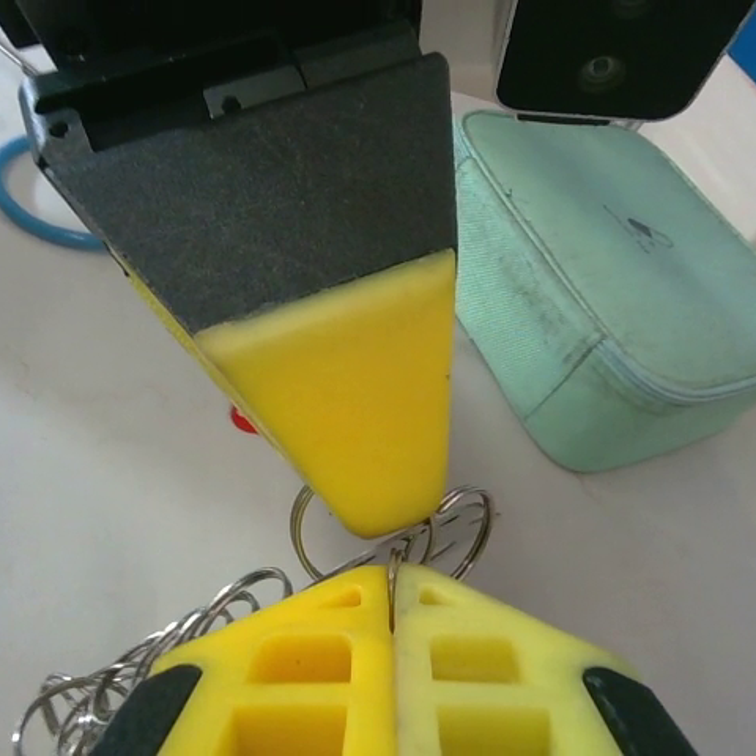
Q: What lateral correction lines the TCP up with the mint green case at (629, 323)? Use centimetres.
A: 13.6 cm to the right.
Q: If the gripper moves 20 cm in the direction it points, is it still short of the mint green case, or not?
A: Yep.
